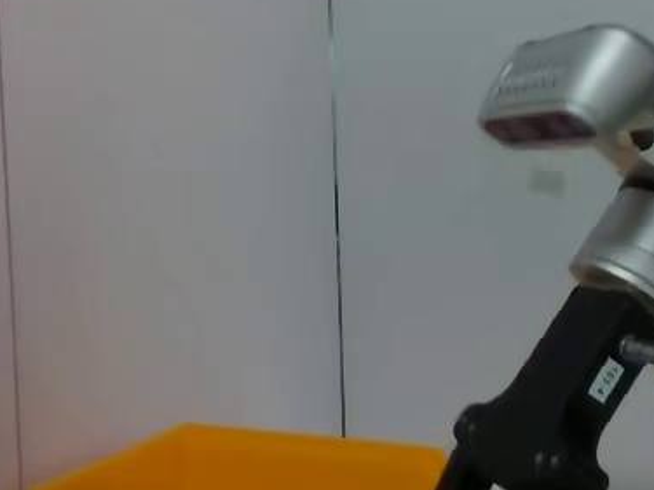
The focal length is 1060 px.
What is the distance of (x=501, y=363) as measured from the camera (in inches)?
37.00

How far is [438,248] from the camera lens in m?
0.952

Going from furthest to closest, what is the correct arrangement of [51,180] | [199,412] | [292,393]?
[292,393]
[199,412]
[51,180]

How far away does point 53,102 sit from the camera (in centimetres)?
65.7

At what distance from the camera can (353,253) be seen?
0.984 meters

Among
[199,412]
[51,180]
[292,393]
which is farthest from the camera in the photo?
[292,393]

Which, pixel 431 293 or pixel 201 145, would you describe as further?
pixel 431 293

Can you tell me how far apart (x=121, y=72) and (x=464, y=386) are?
43.0cm

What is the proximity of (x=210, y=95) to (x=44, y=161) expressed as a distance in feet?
0.610

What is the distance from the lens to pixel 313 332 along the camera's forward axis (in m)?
0.955

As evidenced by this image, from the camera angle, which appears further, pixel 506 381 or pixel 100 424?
pixel 506 381

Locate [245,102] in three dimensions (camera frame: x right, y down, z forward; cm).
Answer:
(-6.6, -11.5, 85.2)

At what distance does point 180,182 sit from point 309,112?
20.9cm

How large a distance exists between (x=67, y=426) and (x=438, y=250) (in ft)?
1.304

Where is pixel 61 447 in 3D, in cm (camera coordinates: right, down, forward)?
(-16.2, 12.4, 66.7)

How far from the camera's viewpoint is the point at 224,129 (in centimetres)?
82.3

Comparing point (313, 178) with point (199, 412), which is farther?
point (313, 178)

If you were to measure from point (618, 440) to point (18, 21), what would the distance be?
0.591 m

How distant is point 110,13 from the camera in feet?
2.315

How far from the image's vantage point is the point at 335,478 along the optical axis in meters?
0.639

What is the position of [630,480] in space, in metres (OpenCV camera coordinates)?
(0.258, 0.200, 0.906)

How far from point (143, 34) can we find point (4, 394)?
264 mm

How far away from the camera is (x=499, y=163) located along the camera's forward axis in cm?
92.2
